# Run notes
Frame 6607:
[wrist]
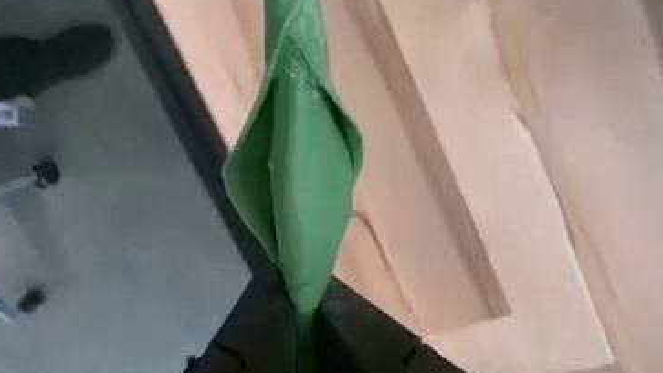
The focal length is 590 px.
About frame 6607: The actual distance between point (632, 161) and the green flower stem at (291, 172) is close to 8.4 inches.
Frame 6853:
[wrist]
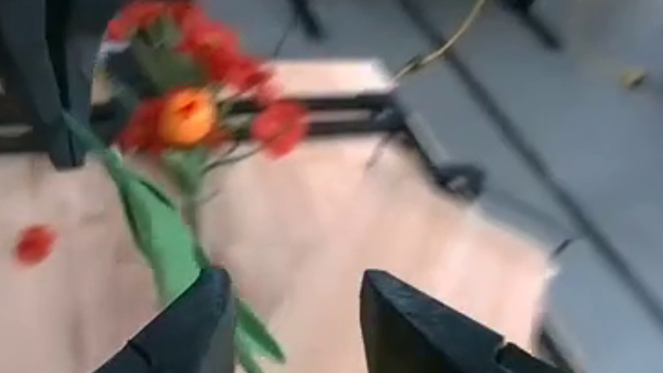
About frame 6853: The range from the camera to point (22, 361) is 20.6 inches.
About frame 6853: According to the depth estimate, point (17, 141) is 27.2 inches from the camera.
